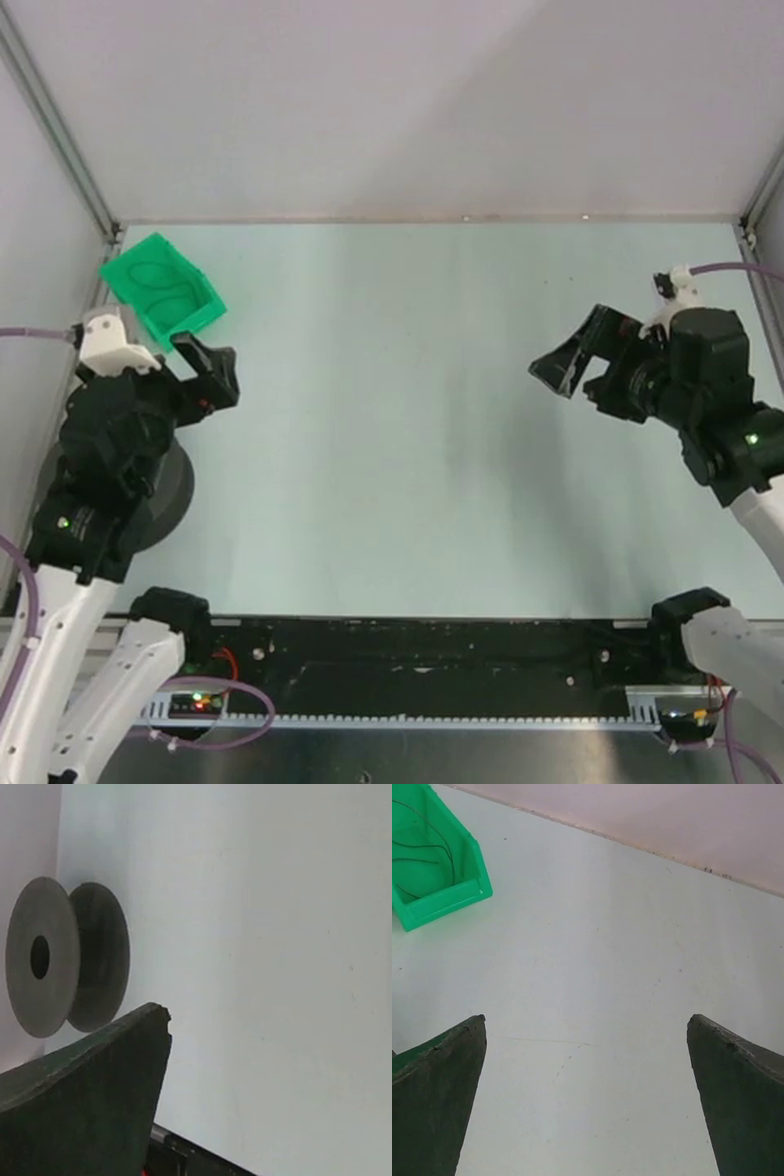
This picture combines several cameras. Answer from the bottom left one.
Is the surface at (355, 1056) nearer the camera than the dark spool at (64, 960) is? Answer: yep
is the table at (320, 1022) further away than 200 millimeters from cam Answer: yep
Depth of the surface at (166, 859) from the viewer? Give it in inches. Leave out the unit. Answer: 24.1
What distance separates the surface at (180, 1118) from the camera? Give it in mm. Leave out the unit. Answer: 603
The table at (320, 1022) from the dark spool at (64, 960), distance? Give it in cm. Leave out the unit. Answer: 33.6
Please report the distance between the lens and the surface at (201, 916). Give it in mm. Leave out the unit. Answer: 565
